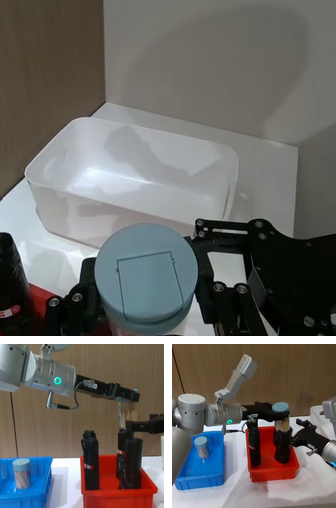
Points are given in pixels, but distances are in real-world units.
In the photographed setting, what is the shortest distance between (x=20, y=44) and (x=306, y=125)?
607mm

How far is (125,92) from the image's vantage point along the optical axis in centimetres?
85.3

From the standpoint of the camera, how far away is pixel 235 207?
0.625m

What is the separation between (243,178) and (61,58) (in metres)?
0.440

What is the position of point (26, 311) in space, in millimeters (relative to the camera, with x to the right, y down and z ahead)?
(-153, 155, 348)

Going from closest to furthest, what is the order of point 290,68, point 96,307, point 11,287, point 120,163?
point 96,307, point 11,287, point 120,163, point 290,68

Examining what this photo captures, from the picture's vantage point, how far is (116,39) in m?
0.778

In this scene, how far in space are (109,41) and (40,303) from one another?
2.026 ft

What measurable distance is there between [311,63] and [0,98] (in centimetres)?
58.9

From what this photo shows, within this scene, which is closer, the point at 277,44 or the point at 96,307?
the point at 96,307

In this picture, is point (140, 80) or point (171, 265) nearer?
point (171, 265)

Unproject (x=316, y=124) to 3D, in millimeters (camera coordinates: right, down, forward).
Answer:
(321, -96, 753)

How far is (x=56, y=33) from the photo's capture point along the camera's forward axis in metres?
0.602

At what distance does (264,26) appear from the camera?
670 mm

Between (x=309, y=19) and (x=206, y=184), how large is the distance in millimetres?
364

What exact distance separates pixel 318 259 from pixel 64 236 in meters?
0.399

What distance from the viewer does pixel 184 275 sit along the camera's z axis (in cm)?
16.4

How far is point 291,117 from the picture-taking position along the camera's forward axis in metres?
0.761

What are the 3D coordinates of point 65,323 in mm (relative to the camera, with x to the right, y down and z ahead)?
(-47, 71, 148)

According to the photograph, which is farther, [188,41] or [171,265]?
[188,41]

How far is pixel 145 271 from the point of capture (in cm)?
16.4

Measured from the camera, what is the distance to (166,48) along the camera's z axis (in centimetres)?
75.4

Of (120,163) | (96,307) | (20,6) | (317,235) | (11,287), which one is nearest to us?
(96,307)
